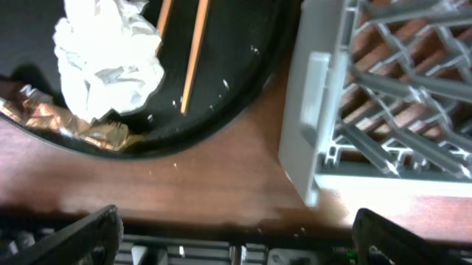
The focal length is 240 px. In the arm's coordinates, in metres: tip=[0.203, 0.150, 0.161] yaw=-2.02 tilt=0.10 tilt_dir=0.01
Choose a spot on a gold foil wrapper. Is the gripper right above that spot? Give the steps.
Gold foil wrapper: pixel (26, 107)
Spot straight below the gripper: (241, 116)
Gap right in the picture ~ -0.221 m
Gap up in the picture ~ 0.005 m
Picture right, in the arm's axes = (cos(yaw), sin(yaw)) = (cos(-2.02), sin(-2.02)) = (-0.434, -0.901)
Picture up, in the arm's axes = (-sin(yaw), cos(yaw)) = (0.901, -0.434)
Move = gap right * picture right + gap up * picture up = -0.221 * (-0.434, -0.901) + 0.005 * (0.901, -0.434) = (0.100, 0.197) m
New position = tip + move = (0.203, 0.150) + (0.100, 0.197) = (0.303, 0.347) m
Distance to move = sqrt(0.100**2 + 0.197**2) = 0.221 m
Lined up (within 0.02 m)? 0.221 >= 0.02, so no
